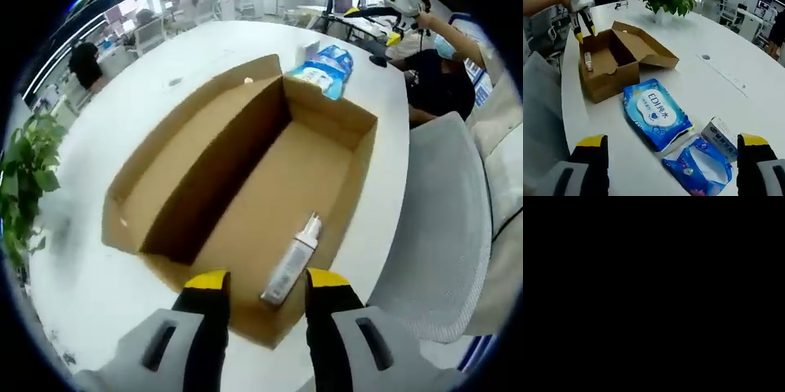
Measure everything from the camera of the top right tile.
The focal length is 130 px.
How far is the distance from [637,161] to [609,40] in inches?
19.57

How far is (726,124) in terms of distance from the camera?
307 mm

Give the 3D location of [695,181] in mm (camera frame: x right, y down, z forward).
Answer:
(69, 159, 187)

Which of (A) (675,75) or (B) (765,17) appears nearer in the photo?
(A) (675,75)

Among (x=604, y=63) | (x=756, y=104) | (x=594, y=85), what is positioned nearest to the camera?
(x=594, y=85)

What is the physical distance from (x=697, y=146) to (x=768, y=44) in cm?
286.8

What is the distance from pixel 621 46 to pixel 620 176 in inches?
15.65

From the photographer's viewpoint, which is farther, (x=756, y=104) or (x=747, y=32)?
(x=747, y=32)

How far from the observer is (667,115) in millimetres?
290

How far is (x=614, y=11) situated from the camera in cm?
98.5

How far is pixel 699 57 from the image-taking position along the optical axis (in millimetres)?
496

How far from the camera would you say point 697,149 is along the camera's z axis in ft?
0.72

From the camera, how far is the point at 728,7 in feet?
7.03

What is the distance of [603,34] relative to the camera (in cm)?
46.8

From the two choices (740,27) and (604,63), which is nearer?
(604,63)

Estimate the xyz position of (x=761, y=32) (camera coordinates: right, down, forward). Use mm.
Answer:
(2385, -1420, 1749)

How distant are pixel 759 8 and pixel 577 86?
5.97m

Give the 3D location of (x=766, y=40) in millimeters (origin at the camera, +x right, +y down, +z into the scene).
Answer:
(2445, -1198, 1713)

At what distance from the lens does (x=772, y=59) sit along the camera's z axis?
55.2cm

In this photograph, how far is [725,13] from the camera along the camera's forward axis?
7.618 feet

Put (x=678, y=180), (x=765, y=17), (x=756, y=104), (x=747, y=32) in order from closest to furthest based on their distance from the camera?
1. (x=678, y=180)
2. (x=756, y=104)
3. (x=747, y=32)
4. (x=765, y=17)

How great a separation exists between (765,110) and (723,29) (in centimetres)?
77.0

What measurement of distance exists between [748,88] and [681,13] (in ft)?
2.03
